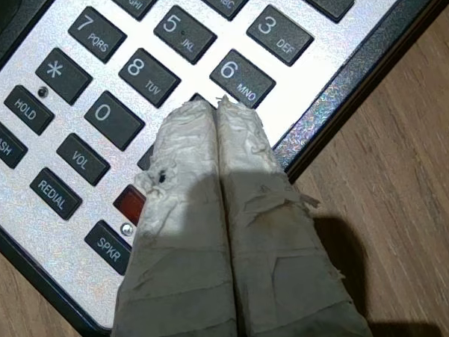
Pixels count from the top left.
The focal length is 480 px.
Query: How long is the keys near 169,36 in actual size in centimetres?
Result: 1.5
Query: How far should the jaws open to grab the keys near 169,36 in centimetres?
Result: 1.0
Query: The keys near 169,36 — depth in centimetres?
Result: 13.3
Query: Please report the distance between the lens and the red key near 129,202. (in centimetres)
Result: 13.3
